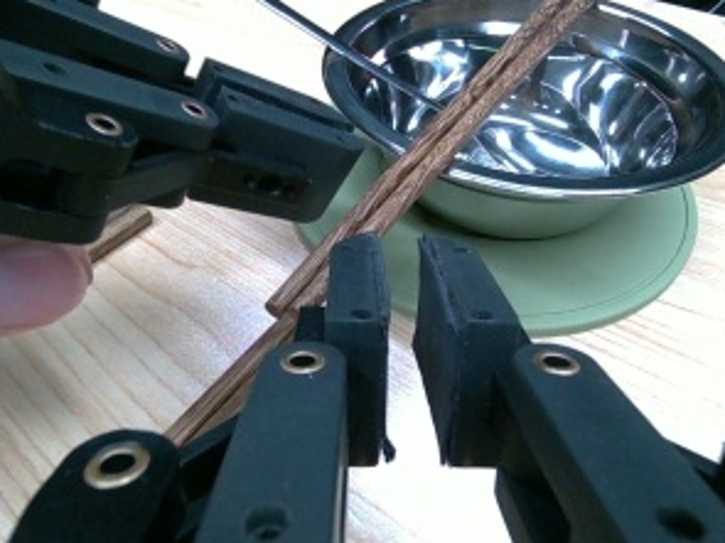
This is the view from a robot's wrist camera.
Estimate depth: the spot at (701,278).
The spot at (701,278) sits about 18.7 centimetres away.

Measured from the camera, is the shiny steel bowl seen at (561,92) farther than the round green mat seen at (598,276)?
yes

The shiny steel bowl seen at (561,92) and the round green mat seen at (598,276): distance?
Around 8.6 centimetres.

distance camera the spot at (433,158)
12.2 centimetres, roughly.

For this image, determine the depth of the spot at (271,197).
It's about 12.2 centimetres away.

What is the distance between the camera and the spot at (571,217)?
Around 17.1 centimetres.

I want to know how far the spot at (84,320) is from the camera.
Around 17.2 centimetres.

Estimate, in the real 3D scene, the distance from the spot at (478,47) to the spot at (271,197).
The distance is about 15.0 centimetres.

